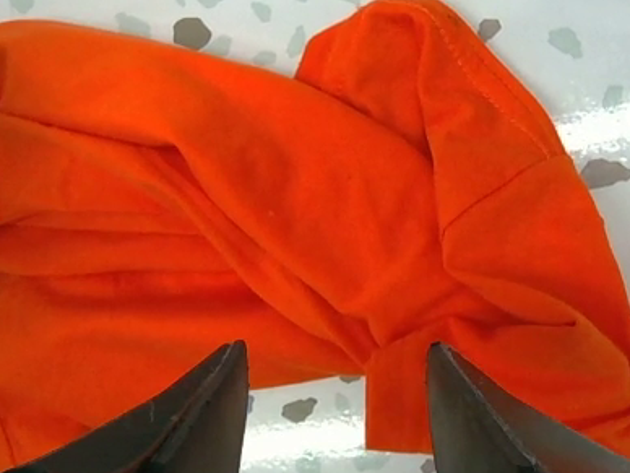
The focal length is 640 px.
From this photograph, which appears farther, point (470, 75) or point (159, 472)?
point (470, 75)

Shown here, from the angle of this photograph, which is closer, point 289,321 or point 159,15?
point 289,321

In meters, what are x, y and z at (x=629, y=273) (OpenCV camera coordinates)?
(0.126, 0.015, 0.251)

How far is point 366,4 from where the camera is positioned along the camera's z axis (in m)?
0.287

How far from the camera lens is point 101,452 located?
0.270ft

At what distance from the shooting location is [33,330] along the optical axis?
0.298 m

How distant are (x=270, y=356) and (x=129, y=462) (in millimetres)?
202

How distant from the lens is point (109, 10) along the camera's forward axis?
33.4 centimetres

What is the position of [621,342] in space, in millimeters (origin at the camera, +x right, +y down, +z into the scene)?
(112, 39, 227)

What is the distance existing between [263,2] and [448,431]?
0.240 meters

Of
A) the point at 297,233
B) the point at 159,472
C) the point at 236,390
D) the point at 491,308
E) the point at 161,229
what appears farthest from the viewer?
the point at 161,229

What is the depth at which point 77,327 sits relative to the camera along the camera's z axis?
11.52 inches

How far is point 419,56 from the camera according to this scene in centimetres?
26.7

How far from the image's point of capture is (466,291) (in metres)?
0.250

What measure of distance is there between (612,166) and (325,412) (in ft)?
0.542

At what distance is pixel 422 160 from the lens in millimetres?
265

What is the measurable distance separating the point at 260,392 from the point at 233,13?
181mm

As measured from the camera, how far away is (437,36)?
260 millimetres

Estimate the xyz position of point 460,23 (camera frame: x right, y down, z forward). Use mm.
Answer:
(60, -87, 265)

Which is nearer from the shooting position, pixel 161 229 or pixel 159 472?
pixel 159 472

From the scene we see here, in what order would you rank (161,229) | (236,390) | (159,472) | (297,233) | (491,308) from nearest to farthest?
(159,472)
(236,390)
(491,308)
(297,233)
(161,229)

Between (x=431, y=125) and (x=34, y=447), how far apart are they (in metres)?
0.234

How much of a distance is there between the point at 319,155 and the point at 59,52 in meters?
0.135
